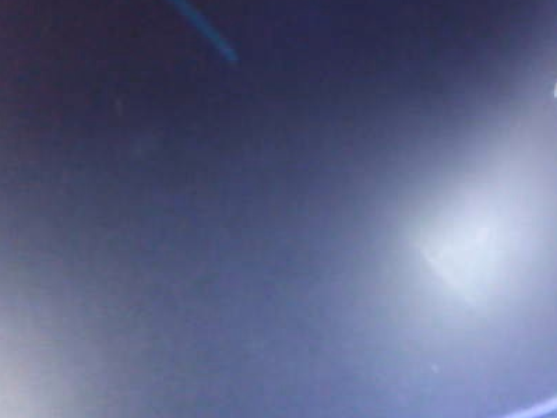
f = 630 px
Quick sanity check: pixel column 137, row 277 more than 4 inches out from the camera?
Yep.

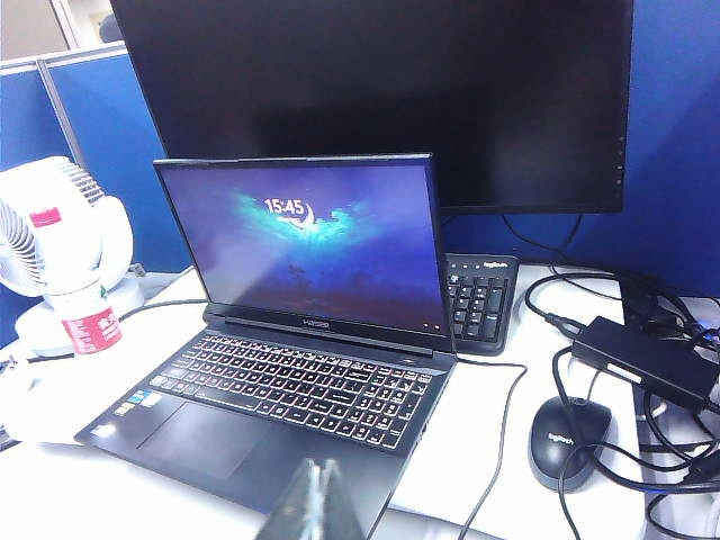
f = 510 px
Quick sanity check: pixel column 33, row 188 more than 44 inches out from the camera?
Nope.

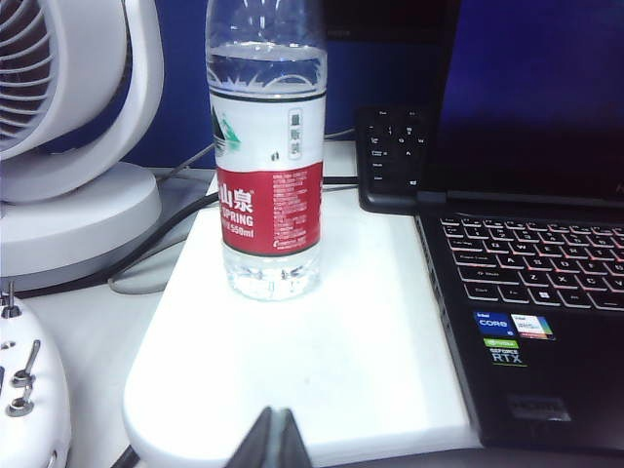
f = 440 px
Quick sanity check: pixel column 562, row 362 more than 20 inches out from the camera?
Nope.

